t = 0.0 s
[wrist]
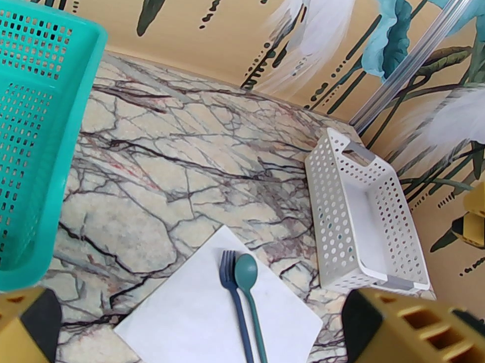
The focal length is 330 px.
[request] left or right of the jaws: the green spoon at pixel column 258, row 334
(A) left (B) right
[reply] (B) right
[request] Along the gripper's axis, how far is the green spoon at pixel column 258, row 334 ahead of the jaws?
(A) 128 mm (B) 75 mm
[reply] (A) 128 mm
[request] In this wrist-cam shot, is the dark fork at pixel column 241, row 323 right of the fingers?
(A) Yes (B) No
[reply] (A) Yes
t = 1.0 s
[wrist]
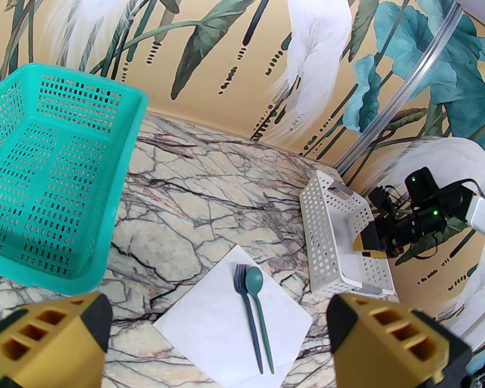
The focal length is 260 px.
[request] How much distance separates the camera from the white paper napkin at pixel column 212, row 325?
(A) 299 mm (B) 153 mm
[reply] (A) 299 mm
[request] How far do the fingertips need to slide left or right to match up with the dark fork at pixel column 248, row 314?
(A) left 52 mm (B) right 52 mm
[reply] (B) right 52 mm
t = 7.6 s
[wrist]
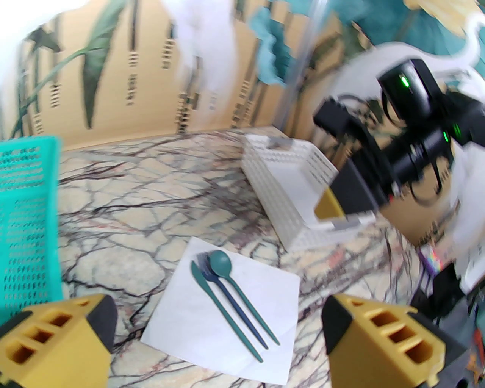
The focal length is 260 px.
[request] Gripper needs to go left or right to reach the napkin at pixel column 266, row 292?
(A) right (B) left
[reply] (A) right
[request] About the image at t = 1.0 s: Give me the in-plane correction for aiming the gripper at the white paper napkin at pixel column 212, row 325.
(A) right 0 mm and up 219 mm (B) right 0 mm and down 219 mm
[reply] (B) right 0 mm and down 219 mm
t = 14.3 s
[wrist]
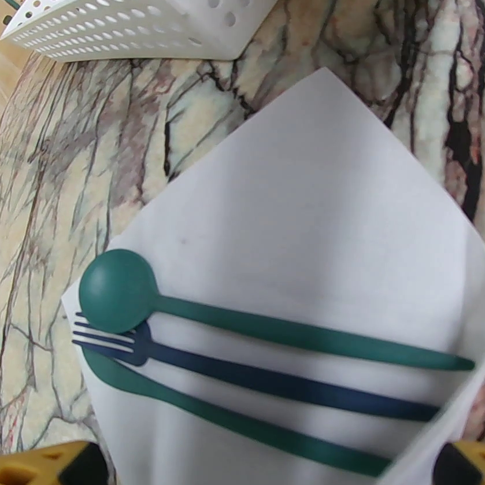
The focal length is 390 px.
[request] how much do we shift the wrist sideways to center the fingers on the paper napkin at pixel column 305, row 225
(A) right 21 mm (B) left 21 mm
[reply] (A) right 21 mm
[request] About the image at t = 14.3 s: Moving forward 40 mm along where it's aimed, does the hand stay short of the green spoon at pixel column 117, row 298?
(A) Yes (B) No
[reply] (A) Yes
